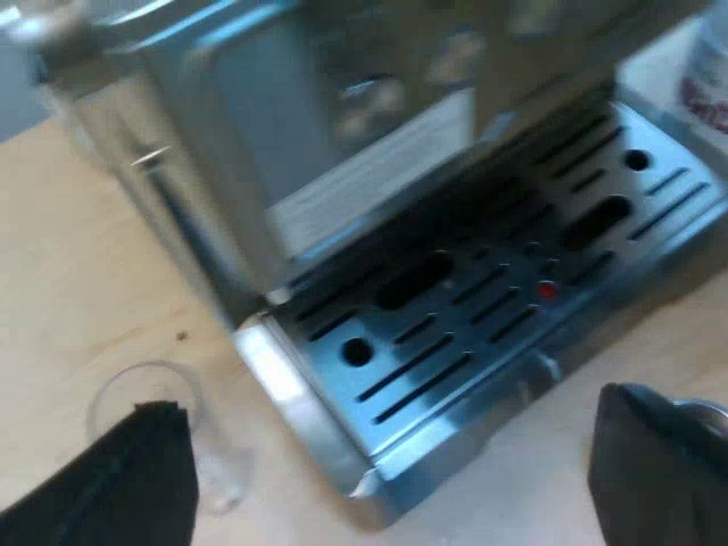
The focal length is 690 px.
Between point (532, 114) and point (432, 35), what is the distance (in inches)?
2.65

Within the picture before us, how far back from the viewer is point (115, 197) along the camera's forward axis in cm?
54.8

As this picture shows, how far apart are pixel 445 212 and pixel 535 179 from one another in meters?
0.062

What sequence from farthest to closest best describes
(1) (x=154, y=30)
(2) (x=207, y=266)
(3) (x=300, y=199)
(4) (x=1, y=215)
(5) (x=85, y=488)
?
(4) (x=1, y=215) → (2) (x=207, y=266) → (3) (x=300, y=199) → (1) (x=154, y=30) → (5) (x=85, y=488)

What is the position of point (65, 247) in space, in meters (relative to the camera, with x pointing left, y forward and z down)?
(0.232, 0.525, -0.032)

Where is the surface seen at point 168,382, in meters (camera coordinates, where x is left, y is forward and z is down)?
(0.133, 0.450, 0.060)

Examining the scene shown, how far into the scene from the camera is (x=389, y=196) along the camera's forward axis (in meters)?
0.211

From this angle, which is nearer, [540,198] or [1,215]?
[540,198]

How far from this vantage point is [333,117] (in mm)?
173

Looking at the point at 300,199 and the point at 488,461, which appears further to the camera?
the point at 488,461

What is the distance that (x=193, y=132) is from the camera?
15.6cm

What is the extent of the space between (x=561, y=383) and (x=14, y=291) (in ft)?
1.278

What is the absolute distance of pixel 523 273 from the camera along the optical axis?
406 mm

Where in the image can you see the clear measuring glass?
[143,385]

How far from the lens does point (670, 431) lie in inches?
3.78

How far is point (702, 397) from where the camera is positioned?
1.362 feet

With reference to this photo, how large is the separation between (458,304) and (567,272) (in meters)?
0.066

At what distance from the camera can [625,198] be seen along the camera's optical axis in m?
0.427
